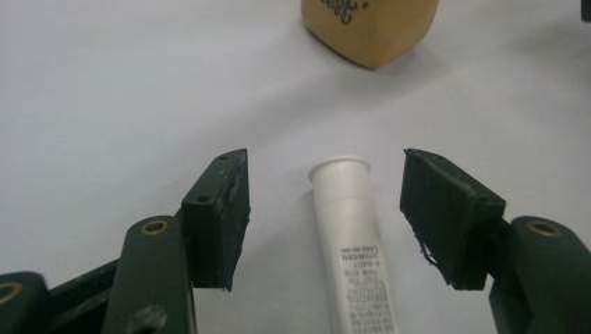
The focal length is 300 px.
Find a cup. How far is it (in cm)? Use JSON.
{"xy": [370, 27], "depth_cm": 16.5}
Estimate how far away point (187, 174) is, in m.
0.14
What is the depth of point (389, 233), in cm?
13.3
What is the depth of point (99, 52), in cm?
18.1
